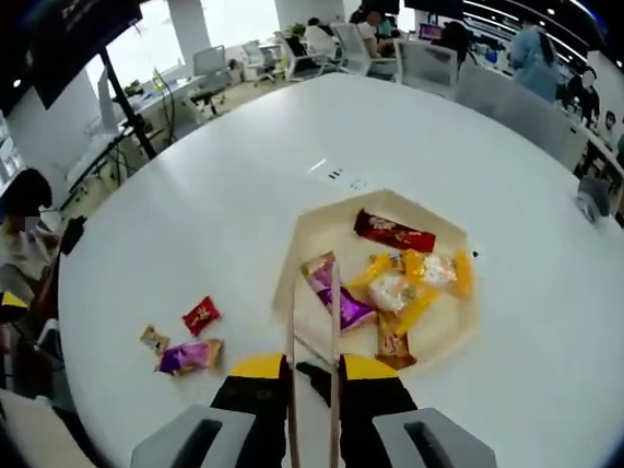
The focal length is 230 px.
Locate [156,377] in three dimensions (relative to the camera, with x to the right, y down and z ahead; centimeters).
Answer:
(-17.8, 16.0, 18.0)

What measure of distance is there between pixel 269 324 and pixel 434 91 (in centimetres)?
168.3

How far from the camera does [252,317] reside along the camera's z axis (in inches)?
8.75

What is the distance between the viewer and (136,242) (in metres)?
0.32

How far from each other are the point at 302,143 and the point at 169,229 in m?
0.28

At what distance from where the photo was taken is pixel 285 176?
1.178ft

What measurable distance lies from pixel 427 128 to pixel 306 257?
419 mm

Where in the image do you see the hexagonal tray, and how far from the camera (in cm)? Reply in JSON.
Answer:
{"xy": [454, 332], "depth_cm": 17.5}

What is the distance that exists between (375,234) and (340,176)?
5.14 inches

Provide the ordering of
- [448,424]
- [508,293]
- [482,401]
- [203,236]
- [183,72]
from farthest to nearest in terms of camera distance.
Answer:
1. [183,72]
2. [203,236]
3. [508,293]
4. [482,401]
5. [448,424]

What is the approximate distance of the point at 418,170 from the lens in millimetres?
341

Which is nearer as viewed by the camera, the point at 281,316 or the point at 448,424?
the point at 448,424

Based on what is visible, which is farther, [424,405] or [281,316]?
[281,316]

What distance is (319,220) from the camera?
26.3cm

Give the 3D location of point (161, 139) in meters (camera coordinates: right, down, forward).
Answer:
(-2.148, -1.385, 2.596)

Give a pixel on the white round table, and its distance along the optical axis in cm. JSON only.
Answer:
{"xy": [179, 229], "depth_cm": 31.7}

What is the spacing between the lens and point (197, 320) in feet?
0.69

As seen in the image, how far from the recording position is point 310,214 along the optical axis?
258 mm

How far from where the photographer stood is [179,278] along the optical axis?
26.1 cm
